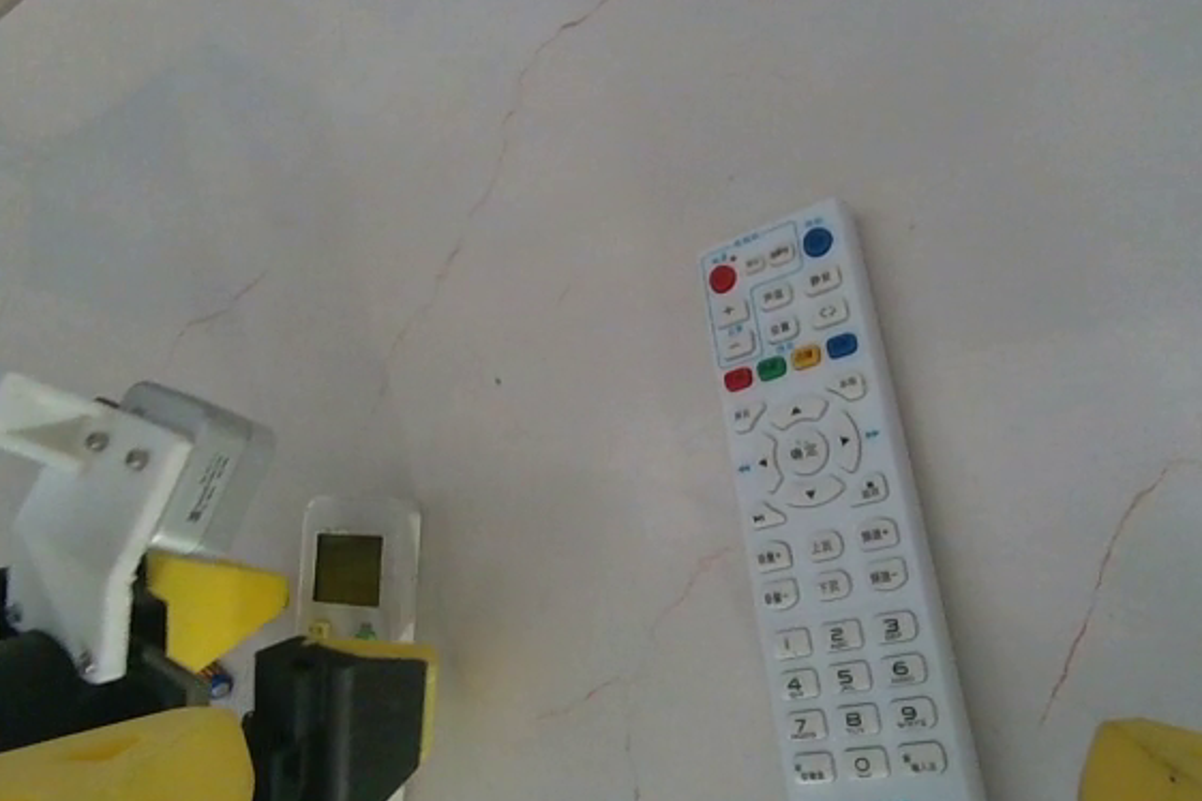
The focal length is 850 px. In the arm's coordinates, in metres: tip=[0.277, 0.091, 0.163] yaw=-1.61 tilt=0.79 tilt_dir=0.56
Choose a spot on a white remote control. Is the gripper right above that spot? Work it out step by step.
White remote control: at (879, 761)
Spot straight below the gripper: (925, 664)
Error right in the picture ≈ -0.012 m
Error up in the picture ≈ -0.024 m
Picture right, in the arm's axes = (cos(yaw), sin(yaw)) = (cos(-1.61), sin(-1.61)) = (-0.039, -0.999)
Picture up, in the arm's axes = (-sin(yaw), cos(yaw)) = (0.999, -0.039)
Move = error right × picture right + error up × picture up = -0.012 × (-0.039, -0.999) + (-0.024) × (0.999, -0.039) = (-0.024, 0.013) m
Goal = tip + move = (0.277, 0.091) + (-0.024, 0.013) = (0.253, 0.104) m
Length of the move = √((-0.024)² + 0.013²) = 0.027 m
Lined up (within 0.02 m)? 0.027 ≥ 0.02, so no
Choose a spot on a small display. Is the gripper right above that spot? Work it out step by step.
Small display: at (346, 557)
Spot straight below the gripper: (925, 664)
Error right in the picture ≈ -0.218 m
Error up in the picture ≈ 0.028 m
Picture right, in the arm's axes = (cos(yaw), sin(yaw)) = (cos(-1.61), sin(-1.61)) = (-0.039, -0.999)
Picture up, in the arm's axes = (-sin(yaw), cos(yaw)) = (0.999, -0.039)
Move = error right × picture right + error up × picture up = -0.218 × (-0.039, -0.999) + 0.028 × (0.999, -0.039) = (0.036, 0.217) m
Goal = tip + move = (0.277, 0.091) + (0.036, 0.217) = (0.313, 0.308) m
Length of the move = √(0.036² + 0.217²) = 0.220 m
Lined up (within 0.02 m)? 0.220 ≥ 0.02, so no
